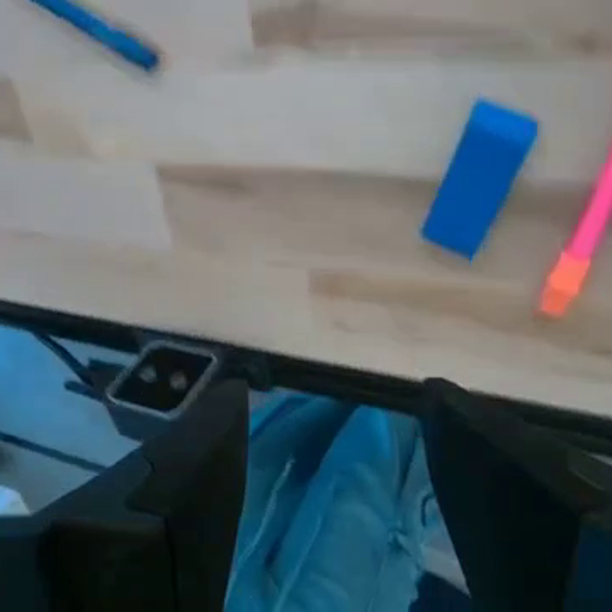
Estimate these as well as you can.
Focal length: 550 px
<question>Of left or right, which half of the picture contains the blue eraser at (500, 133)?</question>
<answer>right</answer>
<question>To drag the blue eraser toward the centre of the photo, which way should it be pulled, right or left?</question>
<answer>left</answer>
